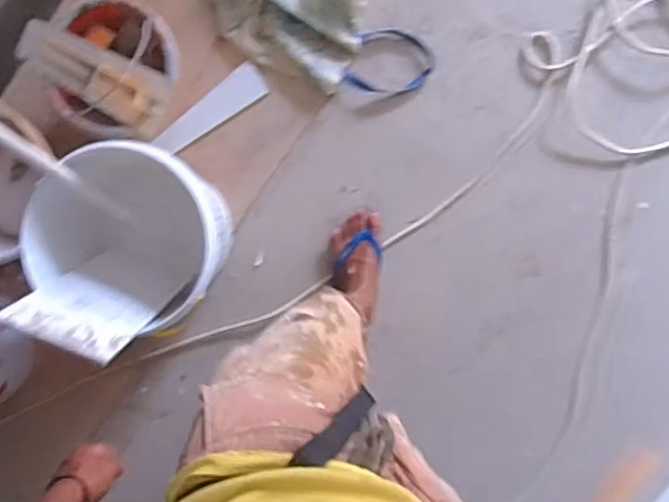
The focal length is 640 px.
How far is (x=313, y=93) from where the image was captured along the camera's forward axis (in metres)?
1.304

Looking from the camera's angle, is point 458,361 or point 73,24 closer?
point 73,24

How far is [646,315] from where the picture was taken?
1.365 metres

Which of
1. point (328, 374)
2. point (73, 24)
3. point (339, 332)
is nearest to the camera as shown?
point (328, 374)

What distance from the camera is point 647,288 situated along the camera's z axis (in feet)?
4.476

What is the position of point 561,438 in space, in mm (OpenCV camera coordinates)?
(458, 387, 1385)

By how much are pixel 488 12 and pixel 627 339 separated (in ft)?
2.323

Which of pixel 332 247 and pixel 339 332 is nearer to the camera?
pixel 339 332

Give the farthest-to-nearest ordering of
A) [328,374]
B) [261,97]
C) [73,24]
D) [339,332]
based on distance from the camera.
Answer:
[261,97], [73,24], [339,332], [328,374]

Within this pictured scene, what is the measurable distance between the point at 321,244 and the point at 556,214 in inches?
18.64

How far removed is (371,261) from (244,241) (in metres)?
0.268

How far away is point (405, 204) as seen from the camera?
1362 mm

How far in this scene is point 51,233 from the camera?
101.4 centimetres

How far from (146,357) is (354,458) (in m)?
0.827

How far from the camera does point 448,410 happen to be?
141.1 cm

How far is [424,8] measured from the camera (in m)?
1.332

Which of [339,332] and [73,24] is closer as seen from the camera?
[339,332]

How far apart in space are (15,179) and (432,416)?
3.427 feet

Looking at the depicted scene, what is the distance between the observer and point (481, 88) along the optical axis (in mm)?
1339

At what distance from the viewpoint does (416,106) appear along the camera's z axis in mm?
1342

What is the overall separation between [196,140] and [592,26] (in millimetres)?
811

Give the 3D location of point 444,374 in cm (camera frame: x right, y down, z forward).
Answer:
(22.7, 26.4, 140.9)

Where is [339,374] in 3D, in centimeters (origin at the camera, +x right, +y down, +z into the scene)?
(0.2, 13.2, 69.2)
